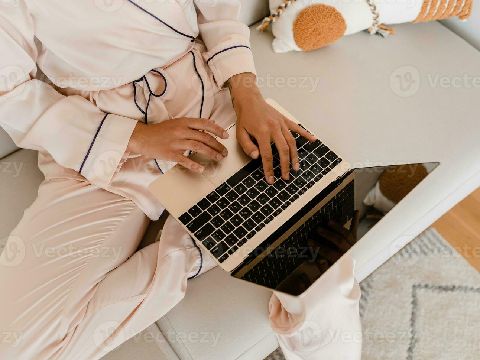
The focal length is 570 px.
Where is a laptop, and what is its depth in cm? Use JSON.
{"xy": [339, 206], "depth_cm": 88.2}
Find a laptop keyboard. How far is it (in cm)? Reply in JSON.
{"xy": [255, 198], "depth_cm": 90.2}
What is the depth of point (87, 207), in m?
0.975
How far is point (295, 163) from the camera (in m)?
0.924
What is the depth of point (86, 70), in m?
0.941
